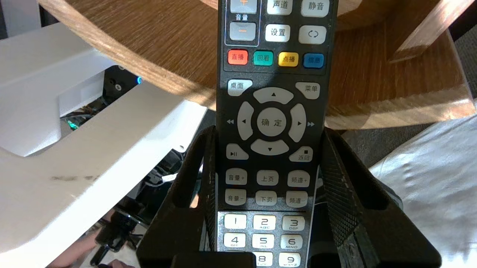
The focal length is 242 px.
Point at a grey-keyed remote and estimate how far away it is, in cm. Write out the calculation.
Position in the image: (272, 74)
Opposite edges: (216, 129), (321, 134)
Size in the image = √((321 - 216)² + (134 - 129)²) = 105 px
Real size ≈ 4.5 cm
Distance from the camera = focal length · real size / size in the image = 242 · 4.5 / 105 = 10.4 cm
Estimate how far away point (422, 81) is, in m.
0.124
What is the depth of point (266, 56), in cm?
9.7
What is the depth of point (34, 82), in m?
0.207
